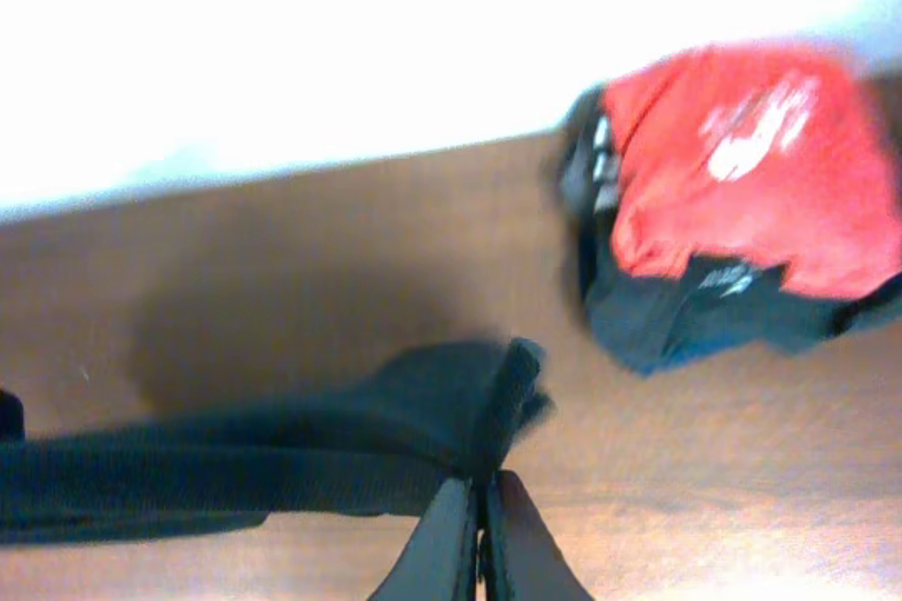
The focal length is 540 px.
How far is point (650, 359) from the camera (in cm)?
47.3
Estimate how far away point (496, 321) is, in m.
0.560
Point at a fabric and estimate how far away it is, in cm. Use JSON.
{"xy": [760, 177], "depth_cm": 42.2}
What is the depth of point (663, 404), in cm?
50.3
